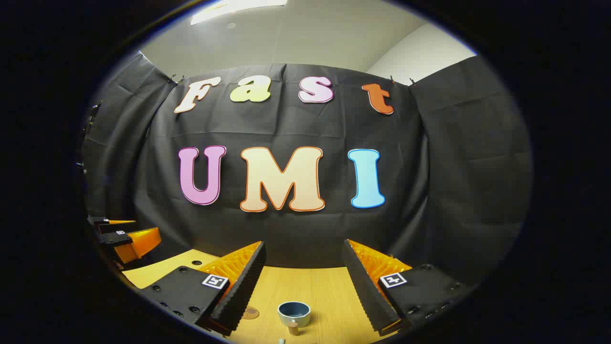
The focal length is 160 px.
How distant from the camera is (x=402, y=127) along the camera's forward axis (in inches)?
30.93

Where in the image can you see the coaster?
[249,313]

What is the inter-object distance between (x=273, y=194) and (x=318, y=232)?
0.273m

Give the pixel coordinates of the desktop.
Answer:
[324, 291]

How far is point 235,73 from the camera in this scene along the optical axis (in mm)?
699

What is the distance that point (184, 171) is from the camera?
1.849ft

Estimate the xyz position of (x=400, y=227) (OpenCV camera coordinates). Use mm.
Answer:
(495, 305, 654)

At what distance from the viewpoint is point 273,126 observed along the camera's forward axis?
2.311 ft

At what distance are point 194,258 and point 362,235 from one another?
857 millimetres

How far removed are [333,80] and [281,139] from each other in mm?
615

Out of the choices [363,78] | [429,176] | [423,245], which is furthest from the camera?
[363,78]

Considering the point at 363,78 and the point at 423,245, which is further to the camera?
the point at 363,78

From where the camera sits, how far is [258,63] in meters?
0.830

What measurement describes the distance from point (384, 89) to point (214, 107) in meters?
1.146

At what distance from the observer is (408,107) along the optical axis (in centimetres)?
83.6

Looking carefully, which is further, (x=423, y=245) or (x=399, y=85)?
(x=399, y=85)

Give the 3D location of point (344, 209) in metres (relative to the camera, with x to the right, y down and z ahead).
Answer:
(0.173, 0.169, 0.652)

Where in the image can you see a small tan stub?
(292, 327)

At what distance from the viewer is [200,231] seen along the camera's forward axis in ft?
1.922

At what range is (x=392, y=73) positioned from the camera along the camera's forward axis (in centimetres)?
108.3
